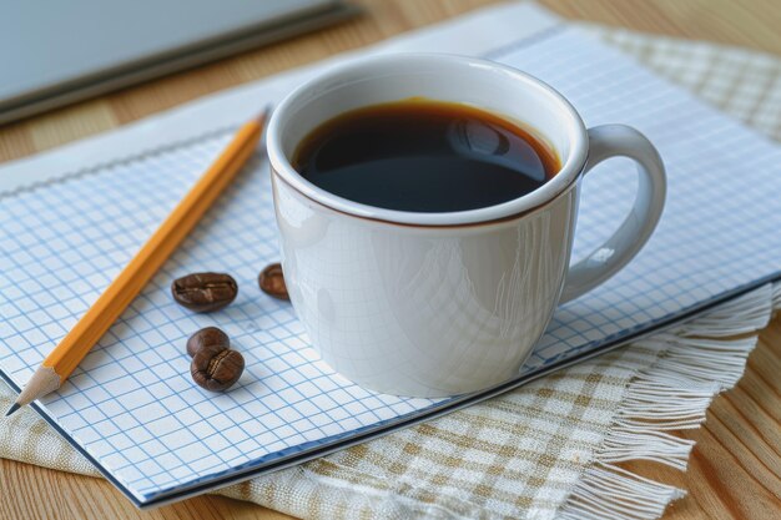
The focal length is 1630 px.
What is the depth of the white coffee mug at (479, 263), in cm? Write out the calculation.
Edge pixels: (273, 204), (665, 204)
Real size parallel to the image plane ~ 10.1 cm
Size in pixels = 665 - 273 = 392 px
Depth = focal length * real size / size in pixels = 1630 * 10.1 / 392 = 42.0 cm
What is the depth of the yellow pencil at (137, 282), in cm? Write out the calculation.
Edge pixels: (267, 112), (13, 412)
Real size parallel to the image plane ~ 11.4 cm
Size in pixels = sqrt((267 - 13)**2 + (412 - 112)**2) = 393 px
Depth = focal length * real size / size in pixels = 1630 * 11.4 / 393 = 47.3 cm
